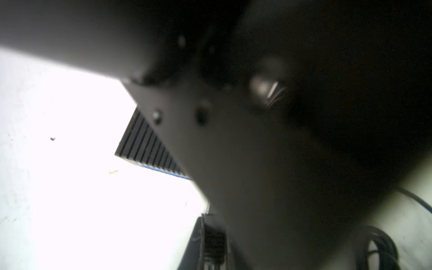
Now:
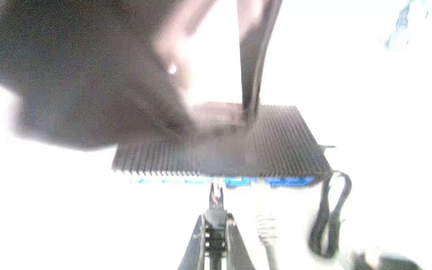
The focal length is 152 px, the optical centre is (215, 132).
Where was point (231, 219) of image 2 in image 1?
moved
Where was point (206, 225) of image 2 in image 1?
moved
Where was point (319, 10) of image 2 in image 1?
out of view
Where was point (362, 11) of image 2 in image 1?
out of view
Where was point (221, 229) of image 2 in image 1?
moved
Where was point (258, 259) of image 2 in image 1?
out of view
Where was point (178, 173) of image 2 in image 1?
moved
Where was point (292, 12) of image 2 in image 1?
out of view
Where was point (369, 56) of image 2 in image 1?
out of view
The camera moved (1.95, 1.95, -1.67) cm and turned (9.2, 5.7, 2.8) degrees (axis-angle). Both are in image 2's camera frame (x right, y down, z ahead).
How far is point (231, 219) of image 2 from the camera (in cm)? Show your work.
Same point in image 1: it moved, so can't triangulate
Estimated depth ≈ 8.4 cm
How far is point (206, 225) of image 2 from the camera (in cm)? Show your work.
Same point in image 1: it moved, so can't triangulate
Estimated depth ≈ 8.2 cm
